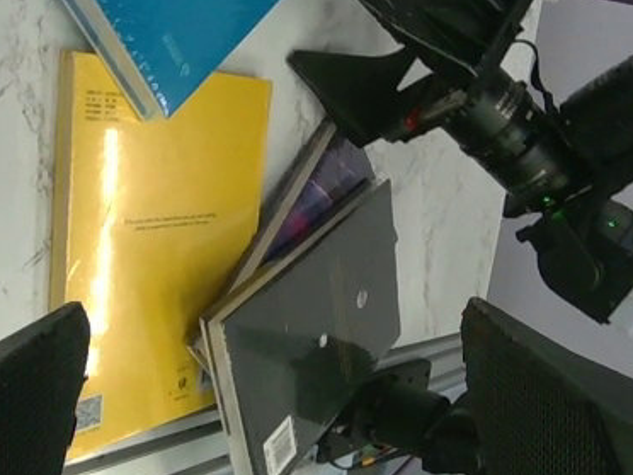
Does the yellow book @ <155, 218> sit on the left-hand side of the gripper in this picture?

Yes

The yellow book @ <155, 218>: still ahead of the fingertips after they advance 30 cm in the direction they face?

No

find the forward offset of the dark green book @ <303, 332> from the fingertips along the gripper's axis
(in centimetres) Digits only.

15.1

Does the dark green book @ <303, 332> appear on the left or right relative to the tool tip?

right

